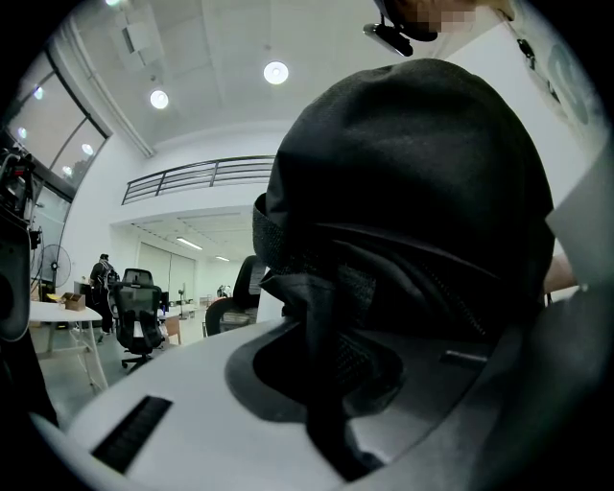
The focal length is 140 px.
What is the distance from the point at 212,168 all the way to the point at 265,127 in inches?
75.03

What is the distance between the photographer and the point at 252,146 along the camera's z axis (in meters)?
3.038

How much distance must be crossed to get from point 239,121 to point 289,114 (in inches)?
52.59

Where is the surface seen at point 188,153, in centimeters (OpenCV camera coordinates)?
(-301.7, -229.4, 264.8)

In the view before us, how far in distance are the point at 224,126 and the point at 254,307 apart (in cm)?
463.7

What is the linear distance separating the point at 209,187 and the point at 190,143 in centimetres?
219.3

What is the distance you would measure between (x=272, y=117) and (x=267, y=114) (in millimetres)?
172

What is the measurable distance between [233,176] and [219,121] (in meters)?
1.989

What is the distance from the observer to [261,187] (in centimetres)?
246.2

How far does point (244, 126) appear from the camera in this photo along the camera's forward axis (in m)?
3.043

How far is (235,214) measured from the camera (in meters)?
3.009

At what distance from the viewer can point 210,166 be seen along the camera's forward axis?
2.607m

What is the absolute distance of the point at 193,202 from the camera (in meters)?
2.174

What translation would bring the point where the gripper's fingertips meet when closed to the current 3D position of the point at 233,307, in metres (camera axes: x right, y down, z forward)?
(-0.231, 0.132, 0.272)

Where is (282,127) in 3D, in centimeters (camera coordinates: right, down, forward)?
(-72.3, -327.3, 332.2)

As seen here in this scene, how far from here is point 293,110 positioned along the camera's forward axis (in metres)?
2.999

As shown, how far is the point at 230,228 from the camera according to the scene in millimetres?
3545

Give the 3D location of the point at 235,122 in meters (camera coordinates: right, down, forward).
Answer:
(-1.926, -3.243, 2.888)

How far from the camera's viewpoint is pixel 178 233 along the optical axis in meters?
3.284
